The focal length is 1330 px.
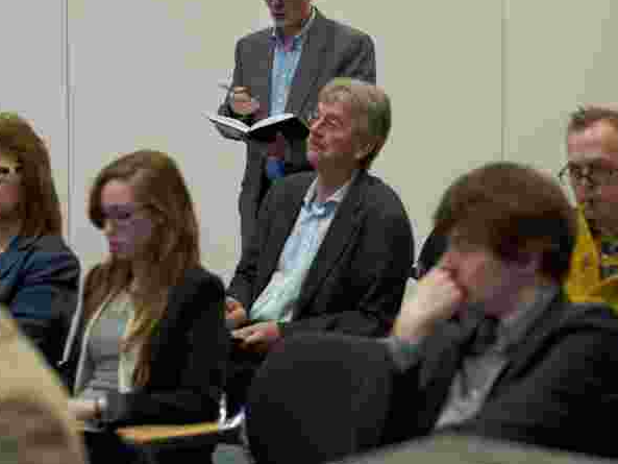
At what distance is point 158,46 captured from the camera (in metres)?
6.66

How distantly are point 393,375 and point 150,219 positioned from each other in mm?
855

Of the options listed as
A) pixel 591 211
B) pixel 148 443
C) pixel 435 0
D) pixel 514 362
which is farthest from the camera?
pixel 435 0

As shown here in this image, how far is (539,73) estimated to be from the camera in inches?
243

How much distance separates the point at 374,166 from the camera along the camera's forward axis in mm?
6502

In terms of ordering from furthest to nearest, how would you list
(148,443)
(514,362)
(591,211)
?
1. (591,211)
2. (148,443)
3. (514,362)

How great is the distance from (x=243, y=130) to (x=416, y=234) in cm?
198

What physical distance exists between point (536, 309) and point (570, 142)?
1.17 metres

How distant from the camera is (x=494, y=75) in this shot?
6.24 meters

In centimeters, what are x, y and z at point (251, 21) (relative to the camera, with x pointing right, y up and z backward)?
(-28, 103, -652)

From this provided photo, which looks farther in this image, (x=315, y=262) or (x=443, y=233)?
(x=315, y=262)

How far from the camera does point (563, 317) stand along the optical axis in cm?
218

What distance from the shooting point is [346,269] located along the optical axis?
3834 millimetres

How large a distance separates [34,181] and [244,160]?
310 cm

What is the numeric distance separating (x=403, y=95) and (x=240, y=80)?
4.39 feet

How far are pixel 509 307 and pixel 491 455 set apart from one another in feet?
2.22

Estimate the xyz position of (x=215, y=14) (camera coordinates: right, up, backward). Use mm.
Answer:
(-463, 1074, -6563)

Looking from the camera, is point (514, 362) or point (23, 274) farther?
point (23, 274)

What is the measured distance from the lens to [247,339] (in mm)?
3650

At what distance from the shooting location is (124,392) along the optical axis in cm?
292

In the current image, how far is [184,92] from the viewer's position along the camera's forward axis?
6.65 m

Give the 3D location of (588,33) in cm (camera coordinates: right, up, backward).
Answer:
(127, 90, -609)

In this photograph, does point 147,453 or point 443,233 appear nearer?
point 443,233
